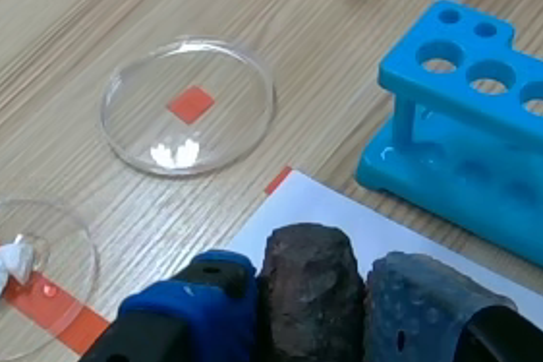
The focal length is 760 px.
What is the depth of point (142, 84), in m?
0.418
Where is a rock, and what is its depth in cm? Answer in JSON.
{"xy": [310, 287], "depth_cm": 11.7}
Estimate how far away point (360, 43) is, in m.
0.412
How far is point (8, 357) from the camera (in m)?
0.340
